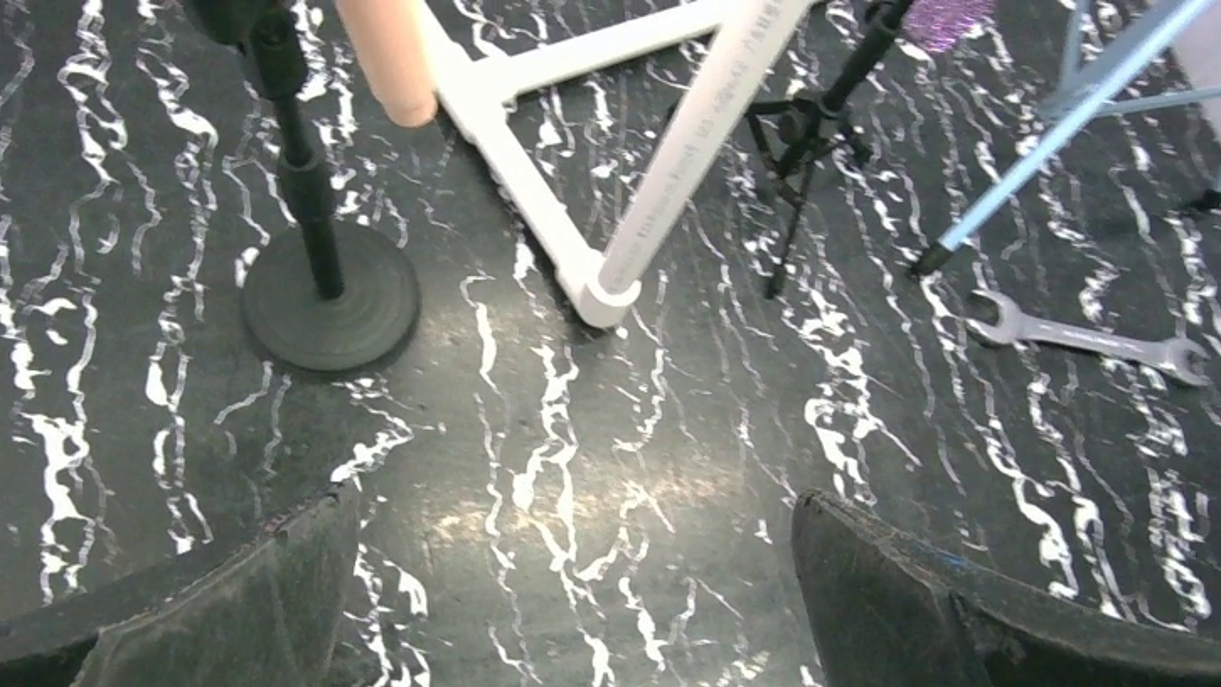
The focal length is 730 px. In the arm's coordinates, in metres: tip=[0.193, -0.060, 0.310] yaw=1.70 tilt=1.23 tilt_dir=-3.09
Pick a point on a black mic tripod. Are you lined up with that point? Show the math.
Black mic tripod: pixel (804, 113)
Where the gripper would land if lowered vertically: (468, 608)
Error right in the picture ≈ 0.200 m
Error up in the picture ≈ 0.320 m
Picture right, in the arm's axes = (cos(yaw), sin(yaw)) = (cos(1.70), sin(1.70)) = (-0.129, 0.992)
Picture up, in the arm's axes = (-sin(yaw), cos(yaw)) = (-0.992, -0.129)
Move = error right × picture right + error up × picture up = 0.200 × (-0.129, 0.992) + 0.320 × (-0.992, -0.129) = (-0.343, 0.157) m
Goal = tip + move = (0.193, -0.060) + (-0.343, 0.157) = (-0.150, 0.097) m
Distance to move = √((-0.343)² + 0.157²) = 0.377 m
Lined up (within 0.02 m)? 0.377 ≥ 0.02, so no
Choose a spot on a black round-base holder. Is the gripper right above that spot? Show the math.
Black round-base holder: pixel (332, 337)
Where the gripper would land if lowered vertically: (468, 608)
Error right in the picture ≈ -0.093 m
Error up in the picture ≈ 0.157 m
Picture right, in the arm's axes = (cos(yaw), sin(yaw)) = (cos(1.70), sin(1.70)) = (-0.129, 0.992)
Picture up, in the arm's axes = (-sin(yaw), cos(yaw)) = (-0.992, -0.129)
Move = error right × picture right + error up × picture up = -0.093 × (-0.129, 0.992) + 0.157 × (-0.992, -0.129) = (-0.144, -0.113) m
Goal = tip + move = (0.193, -0.060) + (-0.144, -0.113) = (0.049, -0.173) m
Distance to move = √((-0.144)² + (-0.113)²) = 0.183 m
Lined up (within 0.02 m)? 0.183 ≥ 0.02, so no
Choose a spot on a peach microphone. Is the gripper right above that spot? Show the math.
Peach microphone: pixel (406, 76)
Where the gripper would land if lowered vertically: (468, 608)
Error right in the picture ≈ -0.052 m
Error up in the picture ≈ 0.214 m
Picture right, in the arm's axes = (cos(yaw), sin(yaw)) = (cos(1.70), sin(1.70)) = (-0.129, 0.992)
Picture up, in the arm's axes = (-sin(yaw), cos(yaw)) = (-0.992, -0.129)
Move = error right × picture right + error up × picture up = -0.052 × (-0.129, 0.992) + 0.214 × (-0.992, -0.129) = (-0.206, -0.079) m
Goal = tip + move = (0.193, -0.060) + (-0.206, -0.079) = (-0.013, -0.139) m
Distance to move = √((-0.206)² + (-0.079)²) = 0.221 m
Lined up (within 0.02 m)? 0.221 ≥ 0.02, so no
